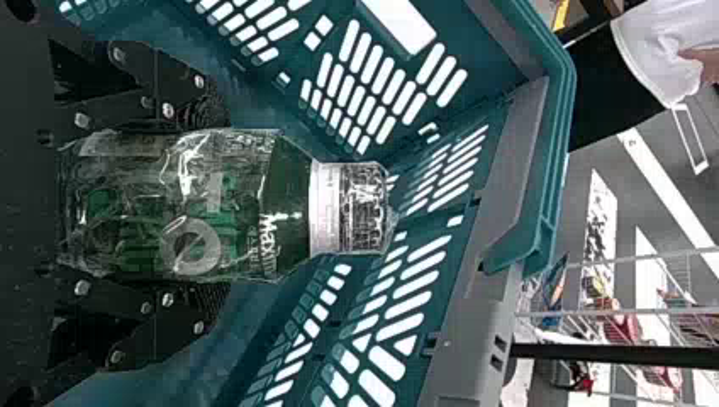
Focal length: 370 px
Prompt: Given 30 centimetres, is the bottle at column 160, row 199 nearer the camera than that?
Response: yes

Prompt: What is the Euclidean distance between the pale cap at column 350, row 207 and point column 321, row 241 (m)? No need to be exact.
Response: About 0.02 metres, straight-line.

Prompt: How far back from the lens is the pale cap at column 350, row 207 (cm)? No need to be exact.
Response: Approximately 15 centimetres.

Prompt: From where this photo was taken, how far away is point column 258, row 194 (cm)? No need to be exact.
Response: Point column 258, row 194 sits about 13 centimetres away.

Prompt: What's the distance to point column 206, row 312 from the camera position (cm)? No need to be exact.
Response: About 15 centimetres.

